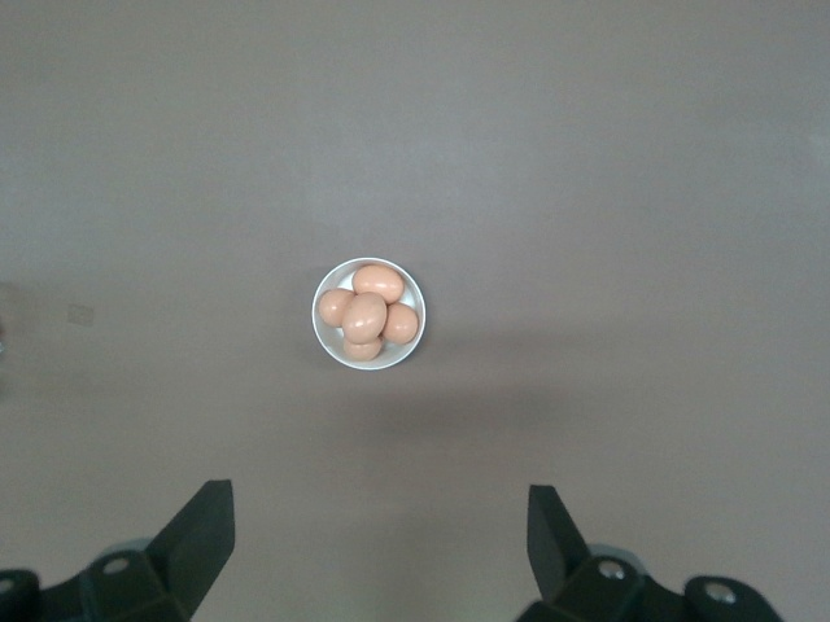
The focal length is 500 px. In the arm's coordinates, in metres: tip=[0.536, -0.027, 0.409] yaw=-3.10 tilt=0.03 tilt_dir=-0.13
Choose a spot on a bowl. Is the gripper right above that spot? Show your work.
Bowl: at (326, 325)
Going straight down, the gripper lands at: (415, 331)
Error right in the picture ≈ -0.098 m
Error up in the picture ≈ 0.005 m
Picture right, in the arm's axes = (cos(yaw), sin(yaw)) = (cos(-3.10), sin(-3.10)) = (-0.999, -0.042)
Picture up, in the arm's axes = (-sin(yaw), cos(yaw)) = (0.042, -0.999)
Move = error right × picture right + error up × picture up = -0.098 × (-0.999, -0.042) + 0.005 × (0.042, -0.999) = (0.098, -0.001) m
Goal = tip + move = (0.536, -0.027) + (0.098, -0.001) = (0.634, -0.028) m
Length of the move = √(0.098² + (-0.001)²) = 0.098 m
Lined up (within 0.02 m)? 0.098 ≥ 0.02, so no
